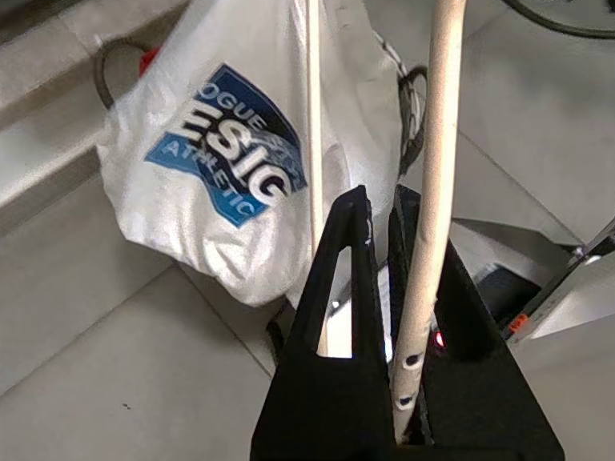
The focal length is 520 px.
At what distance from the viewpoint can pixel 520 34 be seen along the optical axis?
115.6cm

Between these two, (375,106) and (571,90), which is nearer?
(375,106)

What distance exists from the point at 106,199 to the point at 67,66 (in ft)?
0.947

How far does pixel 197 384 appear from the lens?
2.931ft

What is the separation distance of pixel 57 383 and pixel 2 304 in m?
0.170

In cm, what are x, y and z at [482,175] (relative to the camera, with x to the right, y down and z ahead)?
(34.9, -11.0, 103.0)

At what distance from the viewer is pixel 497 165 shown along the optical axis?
104.0 centimetres

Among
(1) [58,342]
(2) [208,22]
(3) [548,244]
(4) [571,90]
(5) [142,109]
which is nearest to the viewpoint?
(2) [208,22]

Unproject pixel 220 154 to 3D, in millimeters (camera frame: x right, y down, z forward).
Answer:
(-85, -75, 517)

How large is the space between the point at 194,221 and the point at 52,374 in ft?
1.610

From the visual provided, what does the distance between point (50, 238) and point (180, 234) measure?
1.616ft

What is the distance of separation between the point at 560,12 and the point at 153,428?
1.244 meters

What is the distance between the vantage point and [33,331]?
904mm

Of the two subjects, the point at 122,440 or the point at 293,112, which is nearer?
the point at 293,112

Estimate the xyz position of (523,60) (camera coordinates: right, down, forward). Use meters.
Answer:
(0.476, -0.376, 1.128)

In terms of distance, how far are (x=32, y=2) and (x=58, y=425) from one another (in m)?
0.645

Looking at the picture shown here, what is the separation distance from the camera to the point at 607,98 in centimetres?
111.0

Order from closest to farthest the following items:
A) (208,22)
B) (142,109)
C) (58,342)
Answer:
(208,22)
(142,109)
(58,342)

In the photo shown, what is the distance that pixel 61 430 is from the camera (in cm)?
85.6

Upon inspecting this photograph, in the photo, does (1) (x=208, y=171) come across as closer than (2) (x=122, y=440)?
Yes

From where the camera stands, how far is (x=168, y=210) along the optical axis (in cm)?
58.0

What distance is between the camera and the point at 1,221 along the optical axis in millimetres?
928

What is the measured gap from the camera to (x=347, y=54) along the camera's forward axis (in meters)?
0.454
